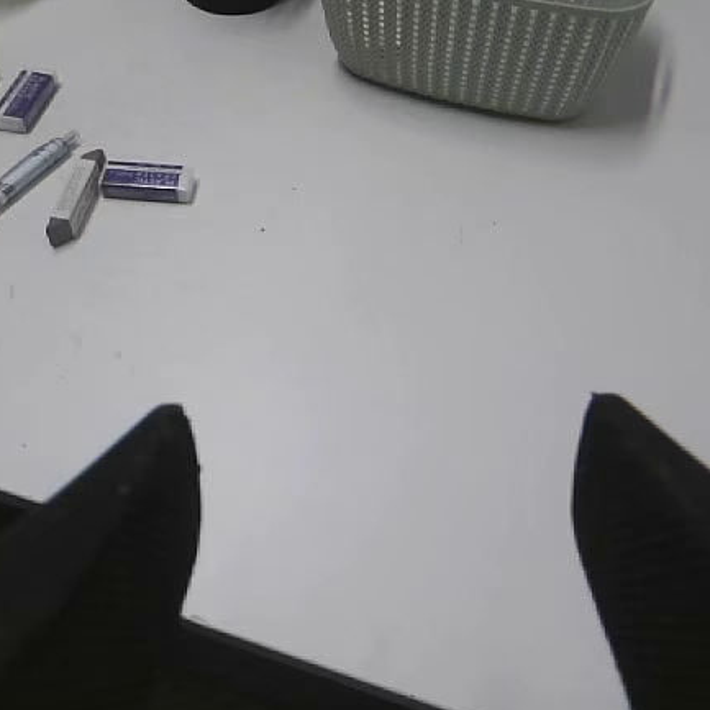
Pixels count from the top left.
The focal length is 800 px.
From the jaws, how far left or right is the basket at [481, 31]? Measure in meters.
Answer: right: 0.058 meters
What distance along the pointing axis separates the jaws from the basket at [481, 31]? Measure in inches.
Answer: approx. 15.0 inches
